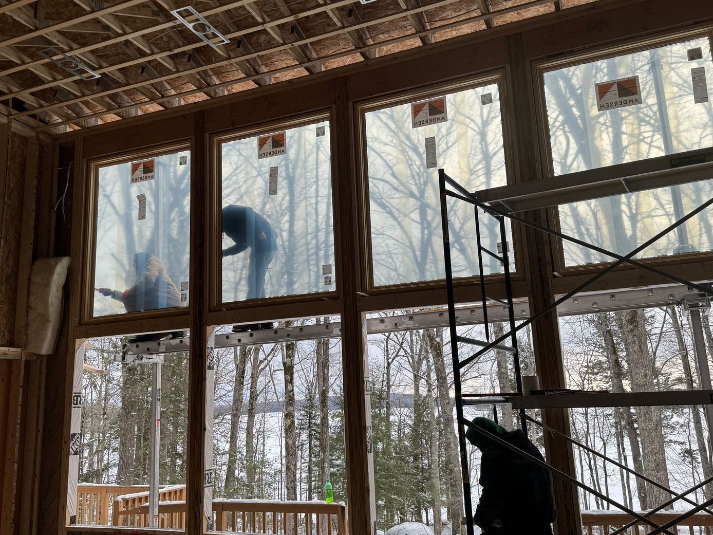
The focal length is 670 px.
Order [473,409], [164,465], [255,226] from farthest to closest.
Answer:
[164,465]
[473,409]
[255,226]

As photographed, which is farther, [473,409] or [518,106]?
[473,409]

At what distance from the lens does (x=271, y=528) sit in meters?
8.11

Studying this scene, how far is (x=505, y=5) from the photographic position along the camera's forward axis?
573 centimetres

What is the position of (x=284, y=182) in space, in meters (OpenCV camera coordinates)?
(-0.67, -0.79, 6.20)

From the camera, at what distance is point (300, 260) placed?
5.98 m

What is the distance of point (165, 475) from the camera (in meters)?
11.5

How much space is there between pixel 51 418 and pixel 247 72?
3902 mm

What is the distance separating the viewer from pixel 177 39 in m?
5.89

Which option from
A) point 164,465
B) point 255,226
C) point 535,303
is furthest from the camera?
point 164,465

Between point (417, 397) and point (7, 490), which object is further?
point (417, 397)

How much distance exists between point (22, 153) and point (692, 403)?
660 cm

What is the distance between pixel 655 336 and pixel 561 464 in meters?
4.46

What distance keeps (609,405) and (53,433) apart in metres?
5.32

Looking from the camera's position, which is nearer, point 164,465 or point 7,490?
point 7,490

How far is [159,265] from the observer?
6.54 meters

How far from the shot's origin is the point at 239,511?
7.70 m

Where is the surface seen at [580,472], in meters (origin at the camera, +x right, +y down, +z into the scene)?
(2.62, 2.40, 8.10)

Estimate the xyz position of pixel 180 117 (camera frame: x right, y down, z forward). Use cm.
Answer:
(-178, -151, 665)

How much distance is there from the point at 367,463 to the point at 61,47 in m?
4.34

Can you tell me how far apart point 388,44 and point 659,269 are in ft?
9.21

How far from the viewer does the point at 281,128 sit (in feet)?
20.8

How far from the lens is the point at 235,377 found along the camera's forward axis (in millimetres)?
10593
